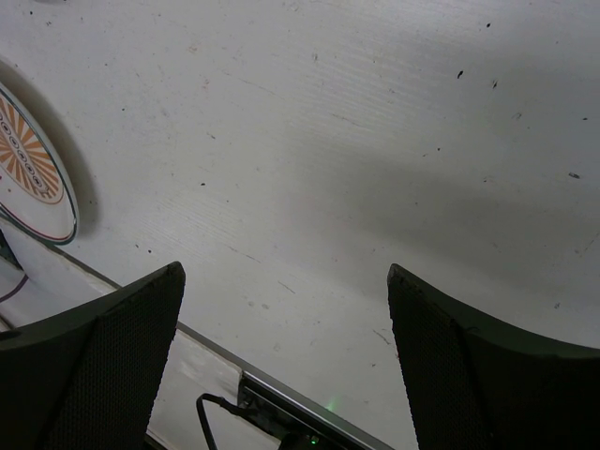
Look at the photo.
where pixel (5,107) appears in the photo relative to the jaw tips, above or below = above
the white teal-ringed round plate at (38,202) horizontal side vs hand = left
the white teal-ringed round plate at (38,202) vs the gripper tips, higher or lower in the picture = higher
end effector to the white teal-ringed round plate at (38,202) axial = 20.6 centimetres
